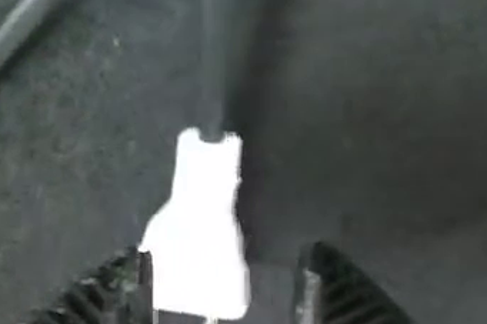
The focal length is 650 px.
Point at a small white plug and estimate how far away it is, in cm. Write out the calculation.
Pixel: (193, 237)
Edges: (187, 130), (198, 316)
Apparent size = √((198 − 187)² + (316 − 130)²) = 186 px
Real size ≈ 3.5 cm
Distance from the camera = focal length × real size ÷ apparent size = 650 × 3.5 ÷ 186 = 12.2 cm
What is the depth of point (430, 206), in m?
0.128
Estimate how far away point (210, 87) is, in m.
0.111
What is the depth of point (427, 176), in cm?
12.4
